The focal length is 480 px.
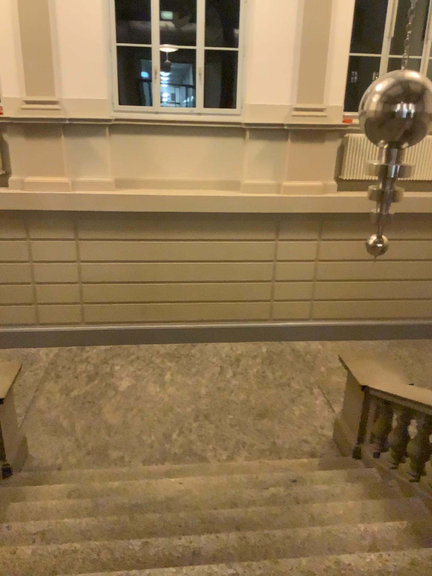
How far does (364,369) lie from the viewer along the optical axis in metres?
4.36

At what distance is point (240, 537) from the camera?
2.88 m

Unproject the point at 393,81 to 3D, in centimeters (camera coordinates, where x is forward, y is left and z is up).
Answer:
(356, -133, 150)

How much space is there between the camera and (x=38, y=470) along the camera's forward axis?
4129 mm

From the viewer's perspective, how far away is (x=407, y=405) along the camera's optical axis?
12.2 ft

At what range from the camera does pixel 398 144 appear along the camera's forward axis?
380cm

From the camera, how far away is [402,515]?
3191 mm

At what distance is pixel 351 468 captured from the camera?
412 centimetres

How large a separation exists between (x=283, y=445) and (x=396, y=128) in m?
3.11

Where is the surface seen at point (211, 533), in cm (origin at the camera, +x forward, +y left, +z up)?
(296, 2, -156)

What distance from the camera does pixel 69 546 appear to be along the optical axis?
111 inches

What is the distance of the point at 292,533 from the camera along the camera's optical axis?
2904mm

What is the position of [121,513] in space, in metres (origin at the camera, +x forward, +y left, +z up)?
(3.27, 0.64, -1.59)

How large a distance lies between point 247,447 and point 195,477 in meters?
0.89
